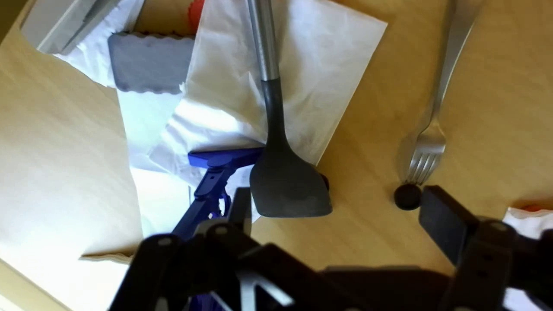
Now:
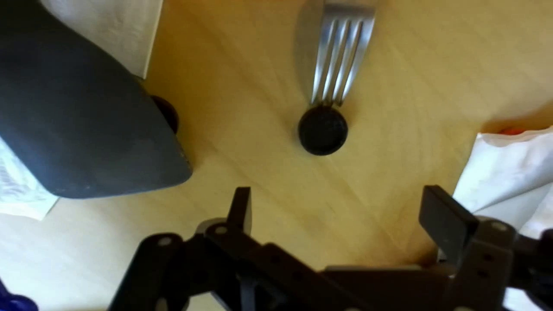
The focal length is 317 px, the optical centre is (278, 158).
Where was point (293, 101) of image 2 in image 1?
[393, 181]
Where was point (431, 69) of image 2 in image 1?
[477, 171]
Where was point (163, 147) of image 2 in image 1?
[321, 199]
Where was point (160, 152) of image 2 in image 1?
[319, 201]
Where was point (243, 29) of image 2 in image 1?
[370, 146]
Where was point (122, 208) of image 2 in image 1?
[289, 224]
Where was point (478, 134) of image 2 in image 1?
[509, 208]
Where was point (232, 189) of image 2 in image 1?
[352, 222]
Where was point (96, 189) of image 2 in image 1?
[281, 214]
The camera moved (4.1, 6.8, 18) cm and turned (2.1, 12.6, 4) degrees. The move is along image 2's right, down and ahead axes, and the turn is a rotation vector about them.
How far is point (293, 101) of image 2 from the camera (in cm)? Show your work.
Match in image 1: (393, 181)
Lens distortion: small
Without the rotation = (393, 181) rotated by (-2.1, -12.6, -4) degrees = (321, 186)
Shift in y = 186 − 101 = 85 px
Pixels from centre = 186 − 158 = 28 px
Depth = (focal length × move down − pixels from centre × move ahead) ÷ shift = (317 × 6.8 − 28 × 18) ÷ 85 = (2155.6 − 504) ÷ 85 = 1651.6 ÷ 85 = 19.4 cm
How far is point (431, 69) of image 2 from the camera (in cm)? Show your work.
Match in image 1: (477, 171)
Lens distortion: small
Without the rotation = (477, 171) rotated by (-2.1, -12.6, -4) degrees = (391, 171)
Shift in y = 171 − 69 = 102 px
Pixels from centre = 171 − 158 = 13 px
Depth = (focal length × move down − pixels from centre × move ahead) ÷ shift = (317 × 6.8 − 13 × 18) ÷ 102 = (2155.6 − 234) ÷ 102 = 1921.6 ÷ 102 = 18.8 cm
